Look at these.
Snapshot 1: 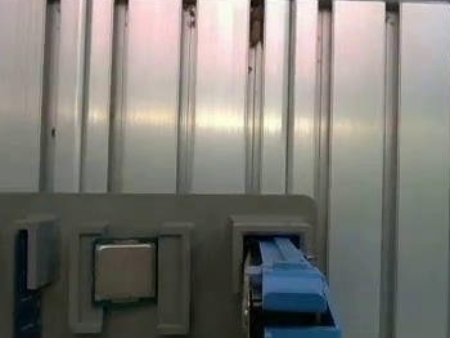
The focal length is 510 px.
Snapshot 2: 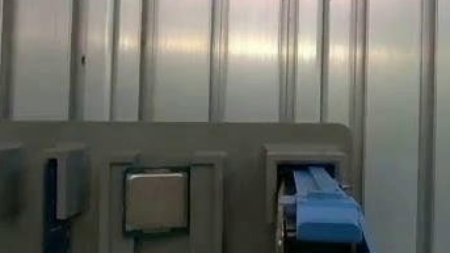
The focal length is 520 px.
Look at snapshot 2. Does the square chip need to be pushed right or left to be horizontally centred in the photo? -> right
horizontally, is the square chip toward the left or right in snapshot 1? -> left
